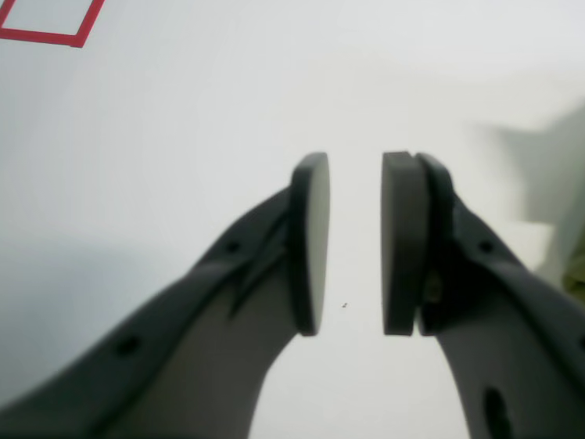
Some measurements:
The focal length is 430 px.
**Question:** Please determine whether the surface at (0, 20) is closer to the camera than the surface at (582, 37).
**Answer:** No

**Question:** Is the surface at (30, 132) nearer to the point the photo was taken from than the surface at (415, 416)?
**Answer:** No

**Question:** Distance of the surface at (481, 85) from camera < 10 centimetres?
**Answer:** No

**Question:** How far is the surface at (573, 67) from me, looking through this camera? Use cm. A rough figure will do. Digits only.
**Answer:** 23

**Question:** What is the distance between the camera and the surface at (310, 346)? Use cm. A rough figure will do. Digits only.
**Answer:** 23

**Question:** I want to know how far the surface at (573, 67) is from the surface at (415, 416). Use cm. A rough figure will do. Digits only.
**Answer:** 22

